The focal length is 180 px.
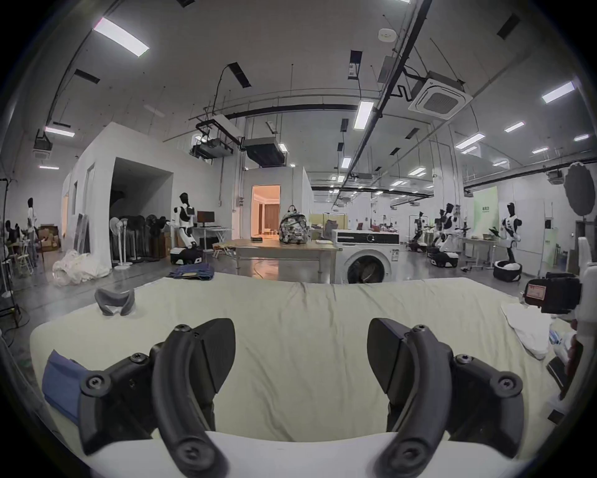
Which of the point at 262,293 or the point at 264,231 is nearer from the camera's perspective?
the point at 262,293

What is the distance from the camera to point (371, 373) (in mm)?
311

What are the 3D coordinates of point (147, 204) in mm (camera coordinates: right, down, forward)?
(-4644, -1083, 4079)

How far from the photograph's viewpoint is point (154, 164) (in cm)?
326.6

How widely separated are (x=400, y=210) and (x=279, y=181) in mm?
5307

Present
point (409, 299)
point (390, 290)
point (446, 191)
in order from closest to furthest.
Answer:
point (409, 299)
point (390, 290)
point (446, 191)

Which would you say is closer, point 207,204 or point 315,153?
point 207,204

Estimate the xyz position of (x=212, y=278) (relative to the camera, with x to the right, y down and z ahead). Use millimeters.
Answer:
(-496, 221, 925)

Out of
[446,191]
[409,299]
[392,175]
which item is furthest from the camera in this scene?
[392,175]

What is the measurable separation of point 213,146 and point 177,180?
5.269 feet

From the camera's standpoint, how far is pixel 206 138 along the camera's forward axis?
180.44 inches

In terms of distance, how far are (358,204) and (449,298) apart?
7463 mm

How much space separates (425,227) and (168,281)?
24.334ft

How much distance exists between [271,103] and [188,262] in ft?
17.760

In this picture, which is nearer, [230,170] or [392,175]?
[230,170]

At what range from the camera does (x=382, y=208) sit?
7245mm

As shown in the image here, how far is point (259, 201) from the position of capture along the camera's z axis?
698.6cm

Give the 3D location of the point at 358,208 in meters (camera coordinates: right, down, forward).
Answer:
(2.669, -1.393, 7.542)

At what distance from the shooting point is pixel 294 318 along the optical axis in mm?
583

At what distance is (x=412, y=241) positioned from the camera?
5981 millimetres

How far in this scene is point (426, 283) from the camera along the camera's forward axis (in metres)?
0.859

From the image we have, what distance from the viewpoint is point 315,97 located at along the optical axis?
4173mm

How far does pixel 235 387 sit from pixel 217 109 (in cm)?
696.4
